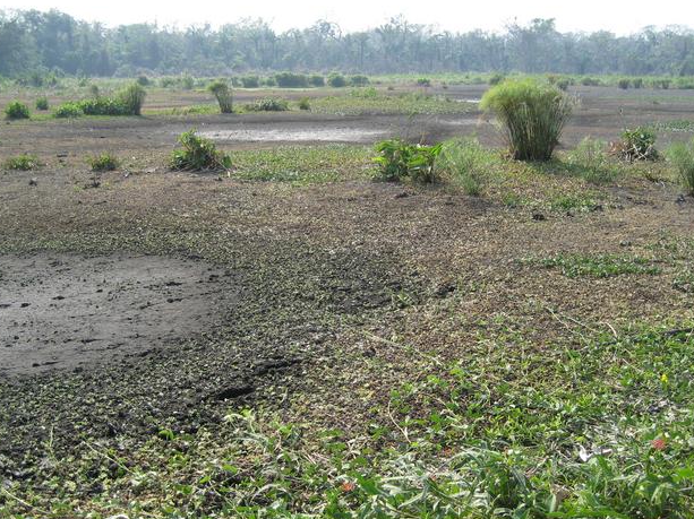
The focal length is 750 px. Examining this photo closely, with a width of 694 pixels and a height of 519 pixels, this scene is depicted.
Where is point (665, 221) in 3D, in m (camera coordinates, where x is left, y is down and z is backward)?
(-3.45, -0.42, -8.12)

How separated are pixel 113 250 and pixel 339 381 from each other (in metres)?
3.82

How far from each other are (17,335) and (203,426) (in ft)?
6.81

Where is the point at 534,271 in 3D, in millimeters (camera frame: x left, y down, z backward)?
(-1578, 105, -6273)

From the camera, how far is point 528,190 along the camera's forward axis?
9.72 m

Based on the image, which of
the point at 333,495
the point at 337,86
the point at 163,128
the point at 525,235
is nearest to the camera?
the point at 333,495

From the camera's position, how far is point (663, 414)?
11.6 feet

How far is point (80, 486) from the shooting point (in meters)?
3.40

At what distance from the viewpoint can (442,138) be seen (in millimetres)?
16897

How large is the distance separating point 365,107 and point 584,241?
2238 cm

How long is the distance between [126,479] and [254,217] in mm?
5436

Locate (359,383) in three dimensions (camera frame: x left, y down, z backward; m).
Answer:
(-0.07, 0.72, -4.33)

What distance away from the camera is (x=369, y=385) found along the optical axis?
430cm

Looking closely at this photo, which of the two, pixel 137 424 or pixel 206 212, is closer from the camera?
pixel 137 424

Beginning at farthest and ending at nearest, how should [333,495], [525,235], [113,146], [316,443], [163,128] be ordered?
[163,128]
[113,146]
[525,235]
[316,443]
[333,495]

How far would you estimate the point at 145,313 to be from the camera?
558cm

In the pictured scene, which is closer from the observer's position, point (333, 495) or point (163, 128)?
point (333, 495)

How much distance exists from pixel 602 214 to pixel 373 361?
16.1 feet

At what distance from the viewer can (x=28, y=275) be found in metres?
6.64

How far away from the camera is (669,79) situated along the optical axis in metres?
62.0

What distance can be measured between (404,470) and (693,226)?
19.6 feet

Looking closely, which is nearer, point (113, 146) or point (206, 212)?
point (206, 212)

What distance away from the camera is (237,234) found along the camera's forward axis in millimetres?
7872
